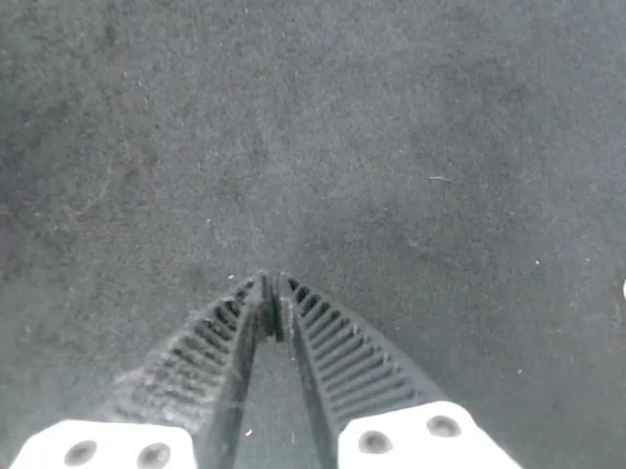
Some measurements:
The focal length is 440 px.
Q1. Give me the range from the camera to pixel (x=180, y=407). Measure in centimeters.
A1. 8.2 centimeters.

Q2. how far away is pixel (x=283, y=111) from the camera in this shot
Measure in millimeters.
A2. 160 millimeters.

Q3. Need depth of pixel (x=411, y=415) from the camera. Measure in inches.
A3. 3.1 inches.

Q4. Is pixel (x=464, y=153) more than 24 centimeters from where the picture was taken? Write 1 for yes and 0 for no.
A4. 0

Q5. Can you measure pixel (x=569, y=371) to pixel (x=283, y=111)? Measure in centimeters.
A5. 13.8 centimeters.

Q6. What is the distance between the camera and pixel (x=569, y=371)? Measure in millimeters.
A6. 158 millimeters.

